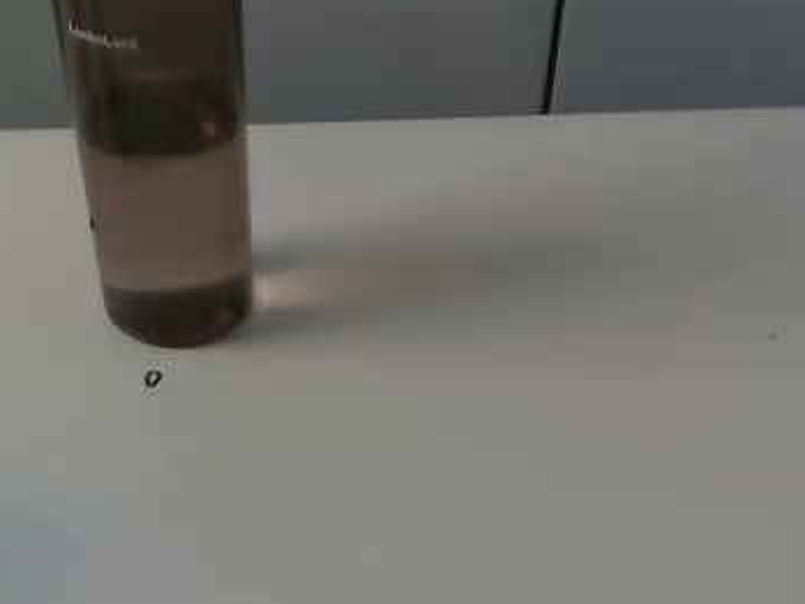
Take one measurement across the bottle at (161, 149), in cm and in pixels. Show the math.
True span ≈ 5.6 cm
Edges: (78, 153), (244, 147)
Apparent span = √((244 − 78)² + (153 − 147)²) = 166 px
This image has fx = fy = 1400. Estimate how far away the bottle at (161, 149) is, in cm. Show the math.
Depth = focal length × true span / apparent span = 1400 × 5.6 / 166 = 47.2 cm
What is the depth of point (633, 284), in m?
0.532
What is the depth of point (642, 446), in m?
0.471
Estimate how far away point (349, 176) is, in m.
0.583
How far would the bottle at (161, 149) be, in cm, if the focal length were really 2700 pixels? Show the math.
Depth = focal length × true span / apparent span = 2700 × 5.6 / 166 = 91.1 cm
